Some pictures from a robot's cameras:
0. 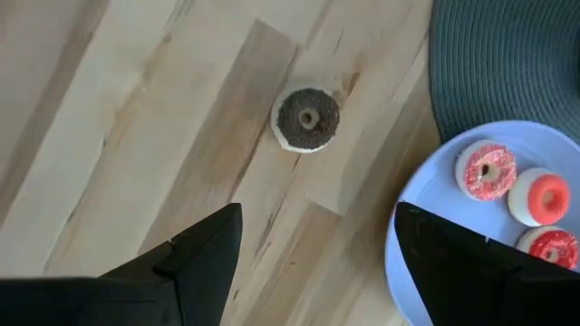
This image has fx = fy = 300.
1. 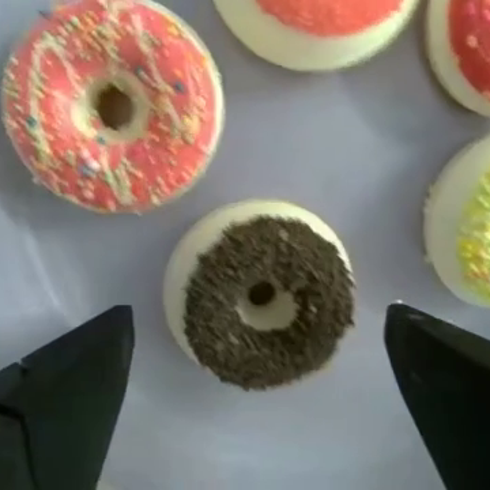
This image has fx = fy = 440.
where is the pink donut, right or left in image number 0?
right
